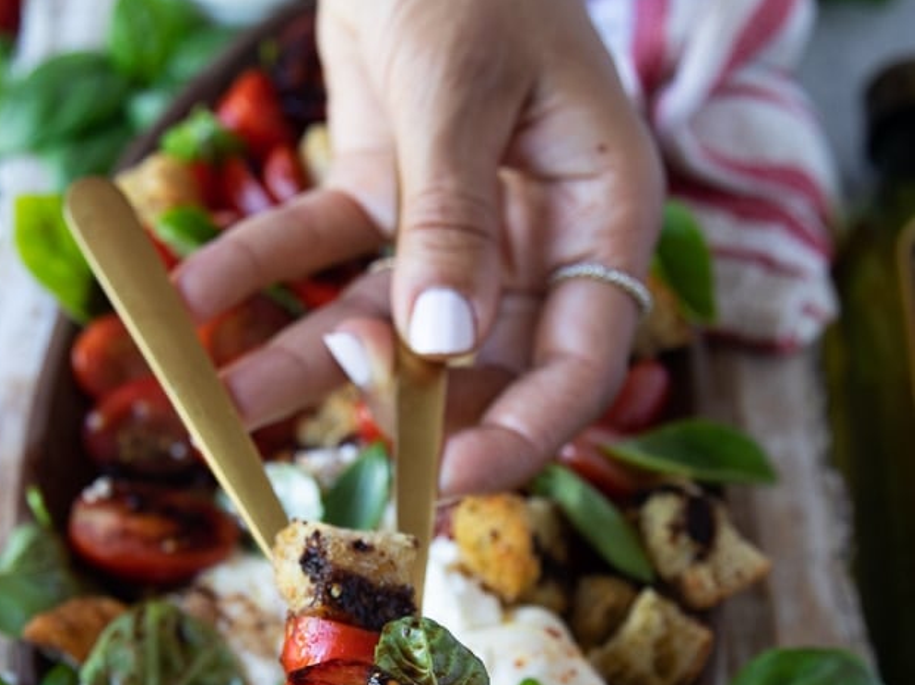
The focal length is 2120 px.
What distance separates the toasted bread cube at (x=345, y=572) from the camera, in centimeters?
Roughly 44.6 centimetres.
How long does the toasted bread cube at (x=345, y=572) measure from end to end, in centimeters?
Roughly 3.1 centimetres.
